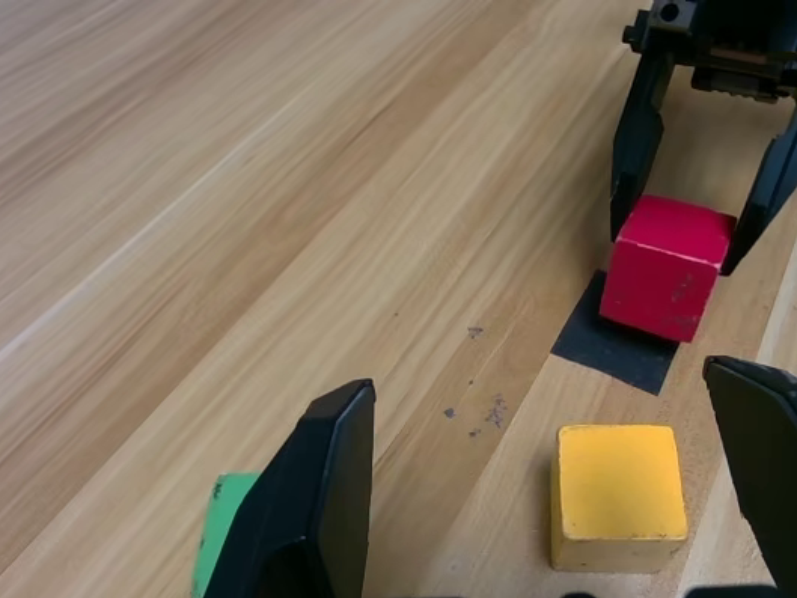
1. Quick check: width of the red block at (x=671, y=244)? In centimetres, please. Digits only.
4.1
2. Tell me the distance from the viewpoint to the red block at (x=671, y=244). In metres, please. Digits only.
0.231
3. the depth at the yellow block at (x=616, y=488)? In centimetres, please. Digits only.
19.4
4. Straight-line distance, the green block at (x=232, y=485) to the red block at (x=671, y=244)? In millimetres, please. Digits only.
183
